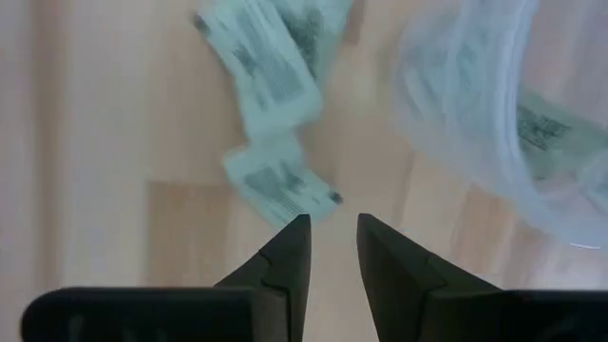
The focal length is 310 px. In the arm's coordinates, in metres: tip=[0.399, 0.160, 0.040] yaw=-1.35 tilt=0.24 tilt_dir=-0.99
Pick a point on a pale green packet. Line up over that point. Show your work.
Pale green packet: at (279, 185)
Where the gripper would land: (305, 183)
Error right in the picture ≈ -0.013 m
Error up in the picture ≈ 0.001 m
Picture right, in the arm's axes = (cos(yaw), sin(yaw)) = (cos(-1.35), sin(-1.35)) = (0.219, -0.976)
Picture up, in the arm's axes = (-sin(yaw), cos(yaw)) = (0.976, 0.219)
Move = error right × picture right + error up × picture up = -0.013 × (0.219, -0.976) + 0.001 × (0.976, 0.219) = (-0.002, 0.013) m
New position = tip + move = (0.399, 0.160) + (-0.002, 0.013) = (0.397, 0.173) m
Distance to move = √((-0.002)² + 0.013²) = 0.013 m
Lined up to begin with (within 0.02 m)? 0.013 < 0.02, so yes
